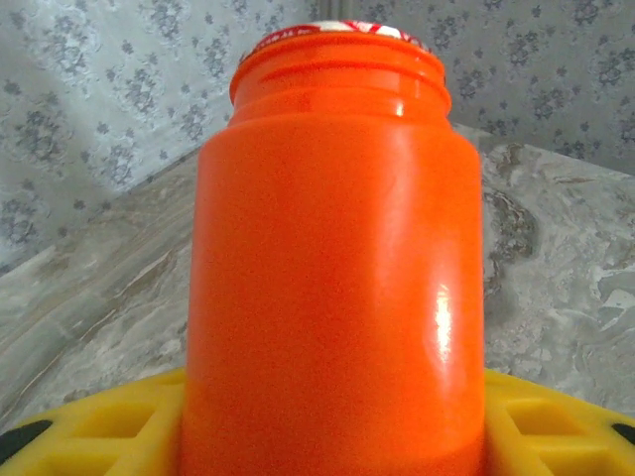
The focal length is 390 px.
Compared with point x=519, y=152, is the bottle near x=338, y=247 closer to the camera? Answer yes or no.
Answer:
Yes
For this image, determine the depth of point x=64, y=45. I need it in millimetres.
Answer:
Approx. 350mm
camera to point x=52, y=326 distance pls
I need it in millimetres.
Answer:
Approx. 331mm
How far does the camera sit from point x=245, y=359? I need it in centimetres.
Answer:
Approx. 5.4cm
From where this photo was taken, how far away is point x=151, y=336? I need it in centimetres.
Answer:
Approx. 32.6cm
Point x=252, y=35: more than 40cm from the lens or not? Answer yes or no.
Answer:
Yes
